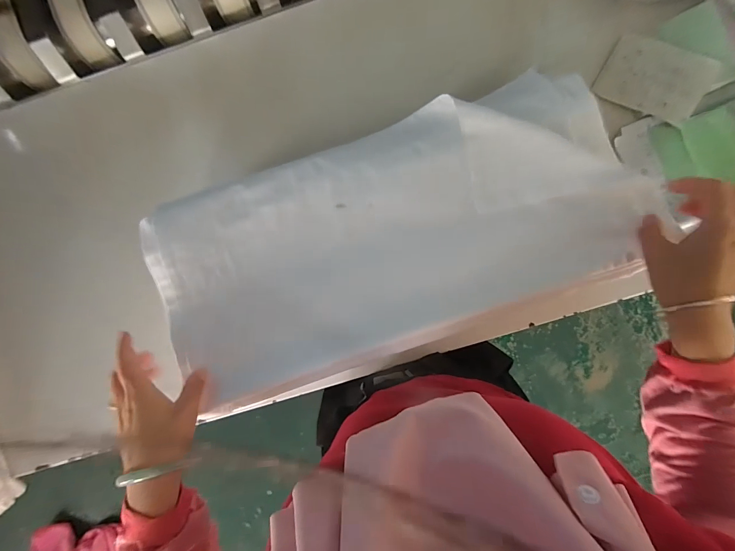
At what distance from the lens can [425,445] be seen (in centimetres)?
21.4

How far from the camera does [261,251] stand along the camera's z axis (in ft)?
1.360

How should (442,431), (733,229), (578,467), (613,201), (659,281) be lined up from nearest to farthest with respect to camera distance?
(578,467) < (442,431) < (733,229) < (659,281) < (613,201)

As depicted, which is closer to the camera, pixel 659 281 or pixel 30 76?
pixel 659 281

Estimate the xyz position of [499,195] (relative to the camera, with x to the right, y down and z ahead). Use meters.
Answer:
(0.153, -0.093, 0.398)

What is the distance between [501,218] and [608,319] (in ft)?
3.829

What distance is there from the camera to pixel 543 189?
1.288ft

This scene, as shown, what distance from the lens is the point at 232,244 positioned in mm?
417

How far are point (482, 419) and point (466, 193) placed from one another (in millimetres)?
264

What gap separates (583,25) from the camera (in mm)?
478

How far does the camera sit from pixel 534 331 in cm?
129.3

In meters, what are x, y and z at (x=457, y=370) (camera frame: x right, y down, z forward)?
(0.113, 0.120, 0.430)

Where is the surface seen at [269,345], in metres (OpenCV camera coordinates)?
(-0.116, 0.082, 0.402)

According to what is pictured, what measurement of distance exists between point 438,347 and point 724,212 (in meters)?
0.319

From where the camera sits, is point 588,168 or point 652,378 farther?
point 588,168

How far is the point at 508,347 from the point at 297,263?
1117 mm

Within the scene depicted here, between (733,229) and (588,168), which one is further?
(588,168)

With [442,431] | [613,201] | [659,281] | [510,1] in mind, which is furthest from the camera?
[510,1]

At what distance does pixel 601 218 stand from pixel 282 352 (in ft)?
1.271

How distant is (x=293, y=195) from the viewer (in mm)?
417

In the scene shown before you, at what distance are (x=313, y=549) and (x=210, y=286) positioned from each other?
1.014 ft

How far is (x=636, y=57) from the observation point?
47.8cm

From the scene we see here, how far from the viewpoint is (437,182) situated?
405mm
